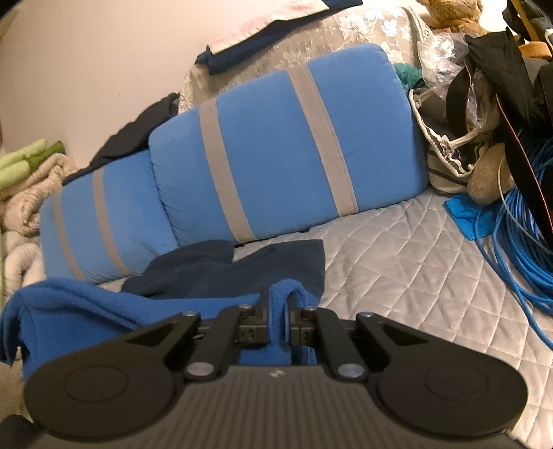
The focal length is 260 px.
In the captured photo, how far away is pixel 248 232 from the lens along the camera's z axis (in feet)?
1.749

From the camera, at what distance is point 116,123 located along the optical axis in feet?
2.640

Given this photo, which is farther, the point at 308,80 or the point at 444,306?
the point at 308,80

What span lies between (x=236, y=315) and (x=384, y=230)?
369 millimetres

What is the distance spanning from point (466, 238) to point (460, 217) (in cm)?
4.3

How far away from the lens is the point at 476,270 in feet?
0.862

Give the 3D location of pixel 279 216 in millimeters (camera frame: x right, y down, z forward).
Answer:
(9, -37, 507)

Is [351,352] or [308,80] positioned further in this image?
[308,80]

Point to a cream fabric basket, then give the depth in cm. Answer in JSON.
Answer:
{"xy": [445, 165], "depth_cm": 36.6}

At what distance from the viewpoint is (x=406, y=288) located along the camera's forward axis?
29.6 centimetres

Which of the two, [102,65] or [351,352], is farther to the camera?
[102,65]

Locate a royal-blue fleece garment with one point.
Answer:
(76,311)

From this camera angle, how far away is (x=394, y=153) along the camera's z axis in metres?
0.423

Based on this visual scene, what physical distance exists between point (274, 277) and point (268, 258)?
0.036 metres

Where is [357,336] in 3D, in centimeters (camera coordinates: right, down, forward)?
(2.9, 3.6, 8.3)

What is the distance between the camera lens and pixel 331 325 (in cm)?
8.3

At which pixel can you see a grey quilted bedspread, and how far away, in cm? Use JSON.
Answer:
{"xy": [407, 276], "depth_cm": 31.1}

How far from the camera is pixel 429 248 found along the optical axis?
33.4 centimetres

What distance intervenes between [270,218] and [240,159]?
0.434 feet

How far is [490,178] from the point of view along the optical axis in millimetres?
286
